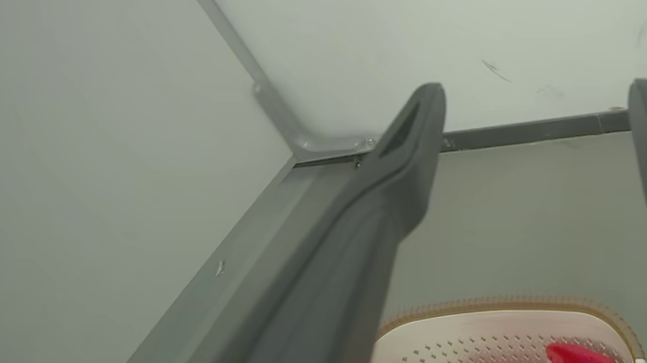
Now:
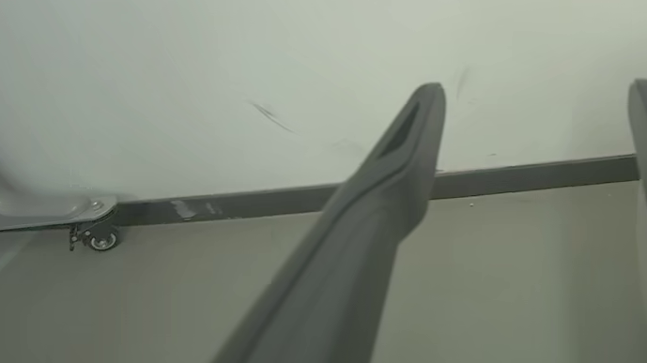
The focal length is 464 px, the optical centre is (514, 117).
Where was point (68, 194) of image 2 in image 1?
[347, 136]
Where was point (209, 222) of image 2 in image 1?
[444, 154]
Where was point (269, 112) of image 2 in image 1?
[492, 66]
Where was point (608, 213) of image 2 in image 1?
out of view
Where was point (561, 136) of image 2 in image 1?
out of view
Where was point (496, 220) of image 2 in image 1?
out of view
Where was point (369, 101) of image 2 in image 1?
[568, 53]
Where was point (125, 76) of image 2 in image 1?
[394, 46]
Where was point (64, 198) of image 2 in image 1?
[345, 138]
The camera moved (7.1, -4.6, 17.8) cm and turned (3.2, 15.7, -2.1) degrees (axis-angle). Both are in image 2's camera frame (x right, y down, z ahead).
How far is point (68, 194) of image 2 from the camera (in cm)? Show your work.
In image 1: (347, 136)
Lens distortion: too large to triangulate
Estimated depth ≈ 71.2 cm
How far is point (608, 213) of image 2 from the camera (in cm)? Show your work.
In image 1: out of view, so can't triangulate
Estimated depth ≈ 66.0 cm
